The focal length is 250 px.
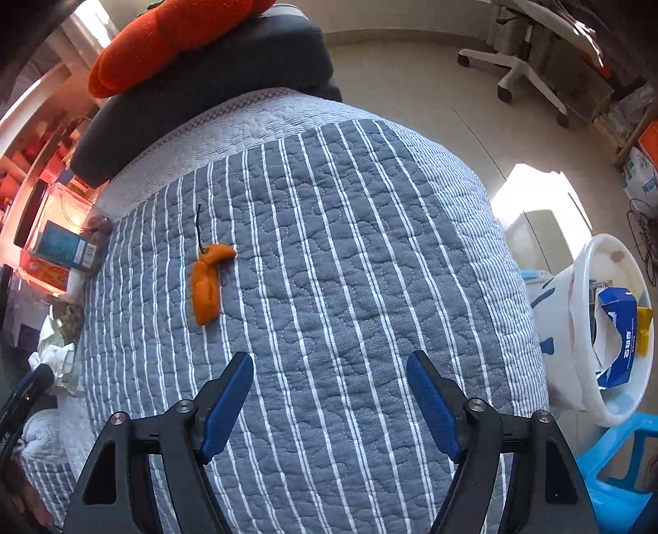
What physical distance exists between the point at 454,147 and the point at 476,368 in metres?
0.625

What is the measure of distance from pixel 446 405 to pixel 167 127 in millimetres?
488

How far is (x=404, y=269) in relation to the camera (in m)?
0.189

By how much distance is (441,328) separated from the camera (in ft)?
0.562

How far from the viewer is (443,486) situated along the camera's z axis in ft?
0.443

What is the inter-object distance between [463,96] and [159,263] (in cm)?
101.0

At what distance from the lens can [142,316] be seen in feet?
0.707

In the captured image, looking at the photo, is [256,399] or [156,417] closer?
[156,417]

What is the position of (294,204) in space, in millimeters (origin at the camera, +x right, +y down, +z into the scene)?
(-33, -77, 220)

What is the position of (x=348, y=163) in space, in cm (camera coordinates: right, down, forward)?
(1.7, -11.9, 22.0)

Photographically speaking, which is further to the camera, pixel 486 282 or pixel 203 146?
pixel 203 146

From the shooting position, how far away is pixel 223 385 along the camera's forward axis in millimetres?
85

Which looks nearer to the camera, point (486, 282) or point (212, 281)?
point (486, 282)

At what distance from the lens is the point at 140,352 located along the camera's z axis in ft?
0.670

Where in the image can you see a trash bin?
(609,255)

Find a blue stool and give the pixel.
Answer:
[617,452]

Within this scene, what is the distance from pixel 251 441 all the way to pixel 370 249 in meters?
0.181

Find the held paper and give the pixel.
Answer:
(54,353)

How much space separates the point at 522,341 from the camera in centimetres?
15.6

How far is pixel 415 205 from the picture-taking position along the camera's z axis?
20.1 cm
